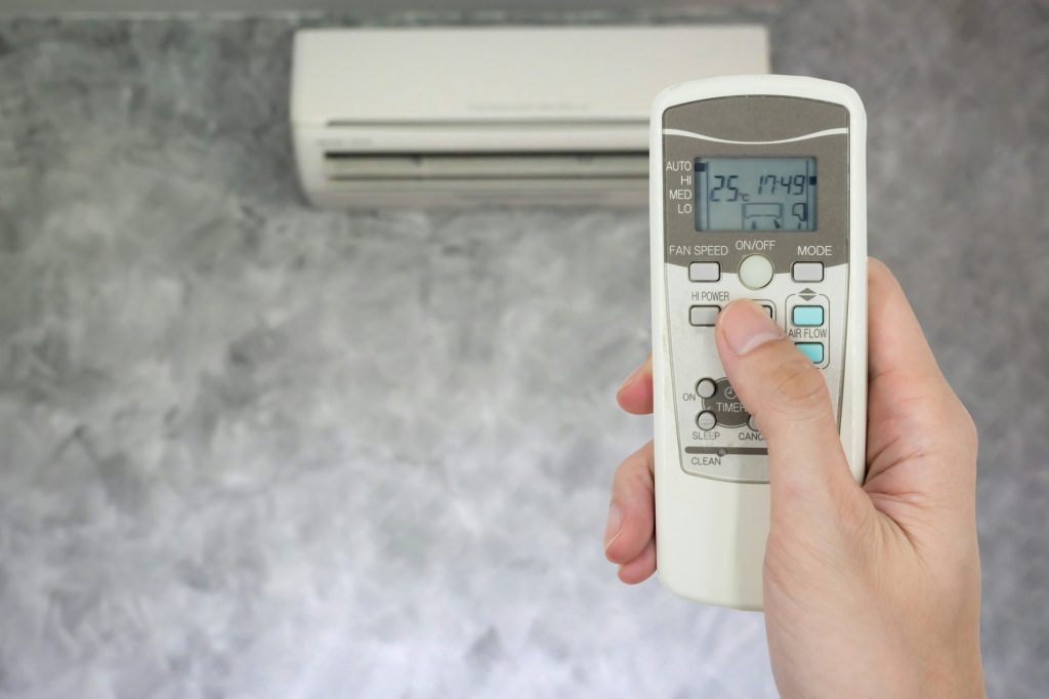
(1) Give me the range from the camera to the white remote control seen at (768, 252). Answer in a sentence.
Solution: From where the picture was taken, the white remote control seen at (768, 252) is about 16.8 inches away.
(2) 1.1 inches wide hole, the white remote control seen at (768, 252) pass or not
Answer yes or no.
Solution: no
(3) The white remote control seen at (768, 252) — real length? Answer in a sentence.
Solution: The physical length of the white remote control seen at (768, 252) comes to roughly 6.2 inches.
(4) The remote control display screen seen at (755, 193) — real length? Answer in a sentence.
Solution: The real-world length of the remote control display screen seen at (755, 193) comes to approximately 1.4 inches.
